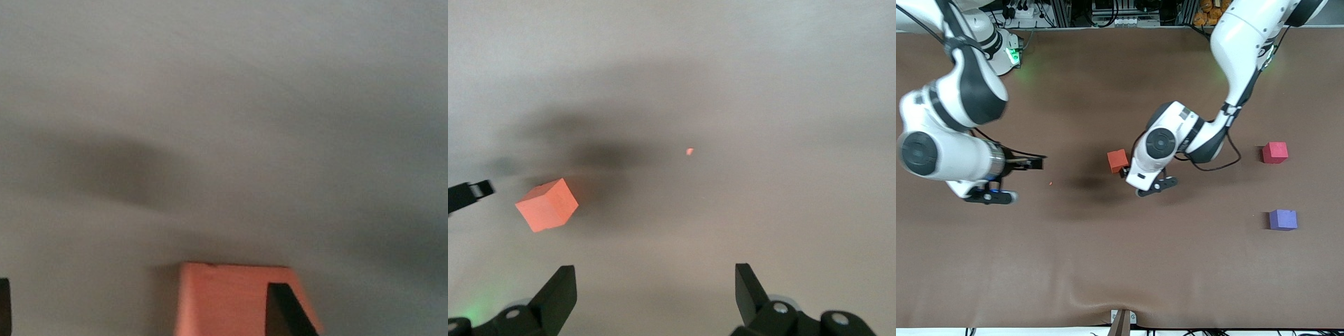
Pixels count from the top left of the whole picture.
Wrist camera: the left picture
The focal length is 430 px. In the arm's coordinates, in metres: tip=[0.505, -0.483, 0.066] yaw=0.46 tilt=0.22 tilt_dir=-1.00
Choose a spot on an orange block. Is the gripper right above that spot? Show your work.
Orange block: pixel (236, 333)
Spot straight below the gripper: (143, 217)
Offset right in the image: about 0.041 m
Offset up in the image: about -0.030 m
Image right, in the arm's axes = (cos(yaw), sin(yaw)) = (cos(0.46), sin(0.46)) = (0.896, 0.444)
Image up, in the arm's axes = (-sin(yaw), cos(yaw)) = (-0.444, 0.896)
Move = offset right * image right + offset up * image up = 0.041 * (0.896, 0.444) + (-0.030) * (-0.444, 0.896) = (0.050, -0.009) m
Goal = tip + move = (0.505, -0.483) + (0.050, -0.009) = (0.555, -0.492) m
Length of the move = sqrt(0.050^2 + (-0.009)^2) = 0.051 m
Lined up (within 0.02 m)? 0.051 >= 0.02, so no
